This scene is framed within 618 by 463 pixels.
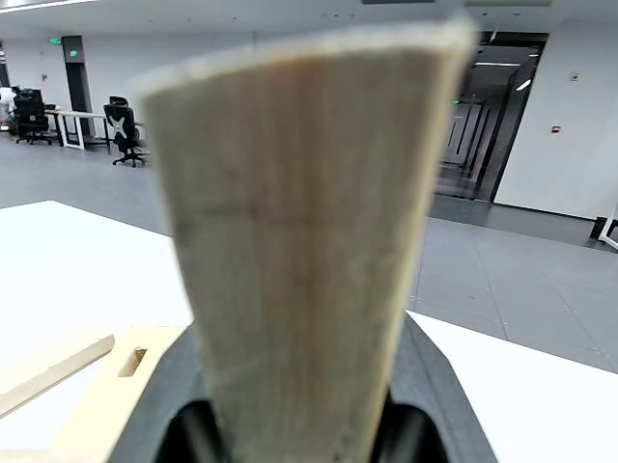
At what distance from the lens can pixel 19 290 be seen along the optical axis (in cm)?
37.0

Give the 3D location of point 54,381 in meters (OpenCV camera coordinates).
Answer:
(-0.218, 0.114, 0.251)

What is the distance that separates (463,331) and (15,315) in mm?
543

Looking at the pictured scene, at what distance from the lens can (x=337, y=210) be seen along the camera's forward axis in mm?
46

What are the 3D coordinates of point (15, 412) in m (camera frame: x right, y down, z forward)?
(-0.230, 0.129, 0.225)

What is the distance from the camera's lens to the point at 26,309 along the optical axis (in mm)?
340

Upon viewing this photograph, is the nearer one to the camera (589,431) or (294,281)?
(294,281)

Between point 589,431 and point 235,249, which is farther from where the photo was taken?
point 589,431

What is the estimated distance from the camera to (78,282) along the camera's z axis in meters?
0.406

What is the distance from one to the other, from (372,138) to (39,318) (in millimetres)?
432

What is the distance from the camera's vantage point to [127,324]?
33.7 cm

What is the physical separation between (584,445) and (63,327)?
0.525 meters

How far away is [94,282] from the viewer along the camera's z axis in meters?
0.411

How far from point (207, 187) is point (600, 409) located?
1.426 feet

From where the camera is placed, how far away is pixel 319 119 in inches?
1.63

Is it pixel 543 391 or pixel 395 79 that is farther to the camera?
pixel 543 391

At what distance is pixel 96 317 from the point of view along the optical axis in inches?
13.44

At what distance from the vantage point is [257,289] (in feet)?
0.168

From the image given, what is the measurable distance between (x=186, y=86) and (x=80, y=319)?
1.300 ft

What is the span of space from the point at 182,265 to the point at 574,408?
40.9 centimetres

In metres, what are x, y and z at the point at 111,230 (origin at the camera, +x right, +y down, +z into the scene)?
(-0.394, -0.039, 0.591)
